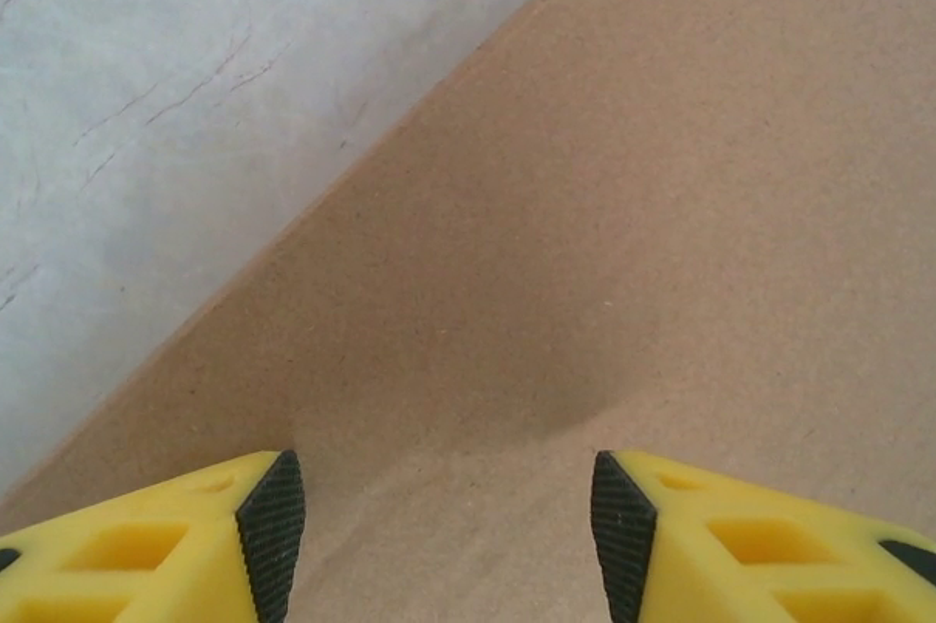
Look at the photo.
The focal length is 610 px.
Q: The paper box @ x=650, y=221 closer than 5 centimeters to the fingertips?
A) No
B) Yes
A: A)
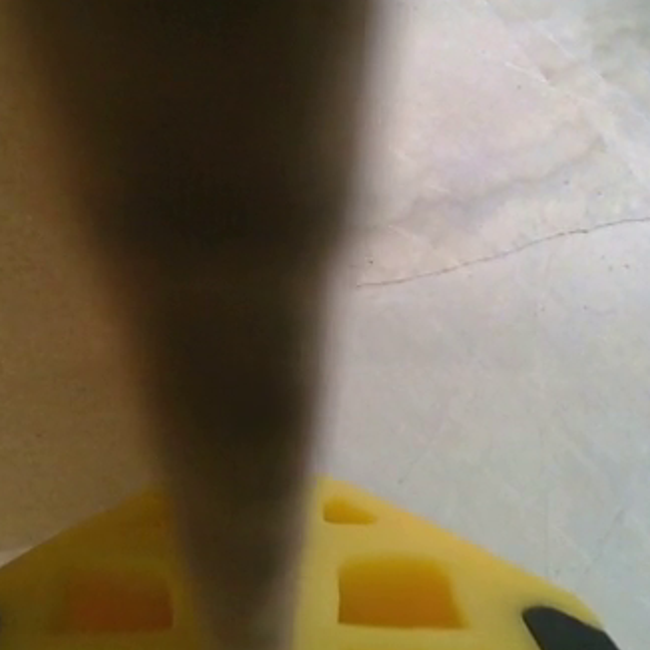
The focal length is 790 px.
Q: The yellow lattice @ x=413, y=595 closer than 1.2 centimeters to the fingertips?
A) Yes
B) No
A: B)
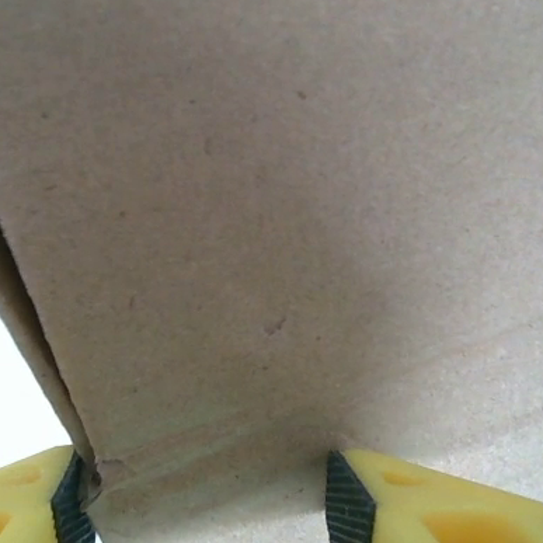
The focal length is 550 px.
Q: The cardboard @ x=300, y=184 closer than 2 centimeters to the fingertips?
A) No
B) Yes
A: A)
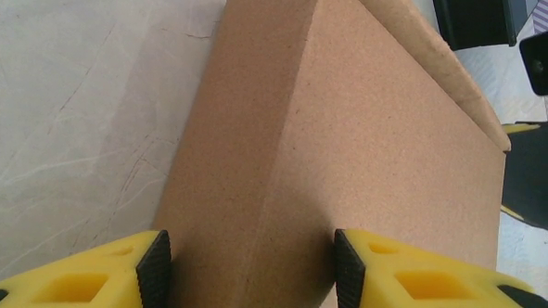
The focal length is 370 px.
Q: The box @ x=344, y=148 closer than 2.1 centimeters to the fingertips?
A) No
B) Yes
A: A)
